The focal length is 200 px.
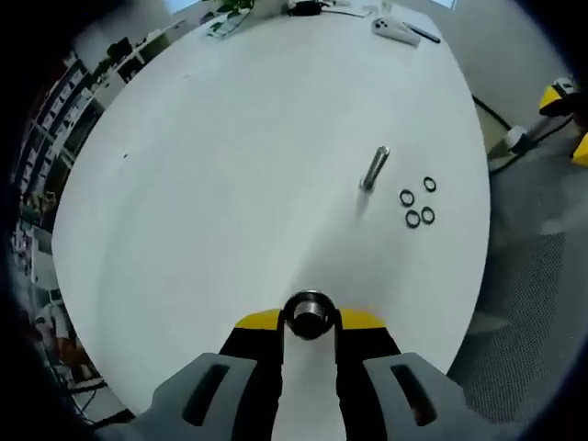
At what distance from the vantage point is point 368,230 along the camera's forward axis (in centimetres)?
18.1

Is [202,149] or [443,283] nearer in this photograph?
[443,283]

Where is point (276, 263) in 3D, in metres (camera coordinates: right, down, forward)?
(-0.028, 0.035, 0.177)

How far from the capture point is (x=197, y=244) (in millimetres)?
185

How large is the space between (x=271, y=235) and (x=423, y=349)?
200mm

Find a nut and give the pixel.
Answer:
(308, 314)

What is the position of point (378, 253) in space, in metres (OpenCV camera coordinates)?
(0.067, 0.027, 0.175)

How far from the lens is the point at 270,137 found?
0.702 feet

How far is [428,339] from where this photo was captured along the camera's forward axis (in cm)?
14.8

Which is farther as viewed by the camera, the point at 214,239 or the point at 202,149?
the point at 202,149

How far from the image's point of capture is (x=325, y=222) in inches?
7.26

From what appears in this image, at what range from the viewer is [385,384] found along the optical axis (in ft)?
0.139

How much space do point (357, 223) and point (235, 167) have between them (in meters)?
0.147

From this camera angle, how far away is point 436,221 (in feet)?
0.585

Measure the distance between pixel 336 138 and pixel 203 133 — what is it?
183 mm

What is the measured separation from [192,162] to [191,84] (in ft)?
0.783

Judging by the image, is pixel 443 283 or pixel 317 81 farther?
pixel 317 81

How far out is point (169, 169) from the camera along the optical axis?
0.704 ft
